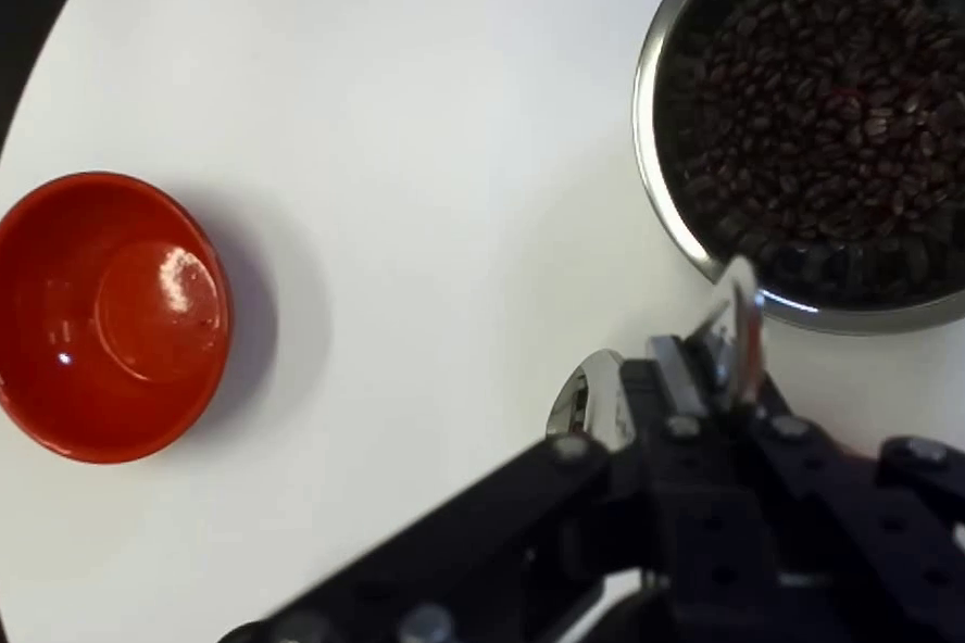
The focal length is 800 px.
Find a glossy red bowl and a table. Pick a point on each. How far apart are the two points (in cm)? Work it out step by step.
Glossy red bowl: pixel (98, 318), depth ~ 49.7 cm
Table: pixel (409, 184), depth ~ 46.6 cm
Offset in the image plane ~ 21.4 cm
Depth offset = 49.7 - 46.6 = 3.1 cm
Distance = sqrt(offset in the image plane**2 + depth offset**2) = sqrt(21.4**2 + 3.1**2) = 21.6 cm
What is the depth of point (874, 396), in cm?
42.6
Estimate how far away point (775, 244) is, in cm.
40.6
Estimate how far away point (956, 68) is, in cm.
38.2
